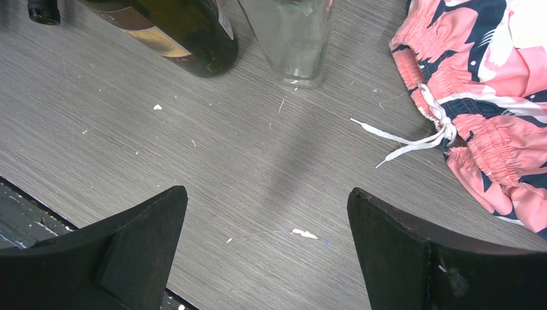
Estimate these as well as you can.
Question: If the frame were rotated by two half-turns, where would the scuffed black strip located at x=31, y=223 sit relative to the wine bottle located at x=183, y=27, left or right?
Answer: left

Question: On a mirror-reversed display of this view, which side of the scuffed black strip located at x=31, y=223 would the wine bottle located at x=183, y=27 show up on, left or right?
Answer: left

Question: Trimming the image from the bottom edge upward, which of the scuffed black strip located at x=31, y=223 or the wine bottle located at x=183, y=27 stays visible longer?
Answer: the wine bottle

